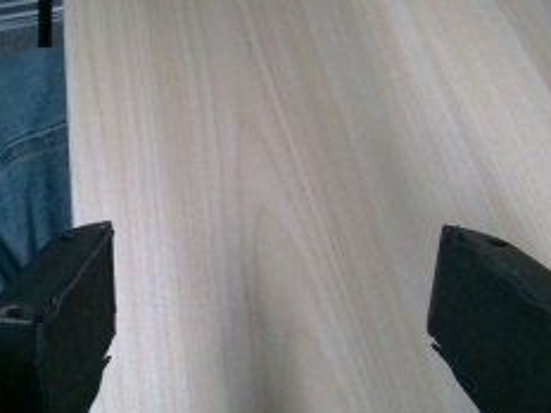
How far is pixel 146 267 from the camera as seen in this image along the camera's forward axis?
169mm

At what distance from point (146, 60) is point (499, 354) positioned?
177mm

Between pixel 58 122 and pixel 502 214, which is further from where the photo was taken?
pixel 58 122

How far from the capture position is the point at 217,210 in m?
0.180

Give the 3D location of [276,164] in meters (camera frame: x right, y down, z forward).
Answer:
(0.000, -0.015, 0.190)

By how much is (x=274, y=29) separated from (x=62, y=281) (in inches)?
6.89

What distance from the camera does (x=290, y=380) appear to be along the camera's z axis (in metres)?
0.154

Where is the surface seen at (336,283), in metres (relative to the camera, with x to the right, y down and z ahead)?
(0.019, 0.025, 0.169)

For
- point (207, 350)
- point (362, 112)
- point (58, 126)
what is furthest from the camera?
point (58, 126)

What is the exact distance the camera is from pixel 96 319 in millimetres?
81

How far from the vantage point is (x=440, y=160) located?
0.193 meters

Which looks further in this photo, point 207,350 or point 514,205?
point 514,205

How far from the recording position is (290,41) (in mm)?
218

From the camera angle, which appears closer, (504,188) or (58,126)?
(504,188)

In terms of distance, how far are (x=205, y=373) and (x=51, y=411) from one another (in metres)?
0.093

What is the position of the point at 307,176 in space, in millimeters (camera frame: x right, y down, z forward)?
(11, -10, 188)

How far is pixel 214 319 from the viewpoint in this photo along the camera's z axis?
0.531 feet

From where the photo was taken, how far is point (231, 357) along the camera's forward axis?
0.156m

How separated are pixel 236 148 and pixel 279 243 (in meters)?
0.041

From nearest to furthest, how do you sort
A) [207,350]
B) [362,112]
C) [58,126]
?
[207,350]
[362,112]
[58,126]

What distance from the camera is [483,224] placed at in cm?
18.1

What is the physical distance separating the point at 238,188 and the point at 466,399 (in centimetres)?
9.7

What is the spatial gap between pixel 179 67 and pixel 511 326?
0.168 meters
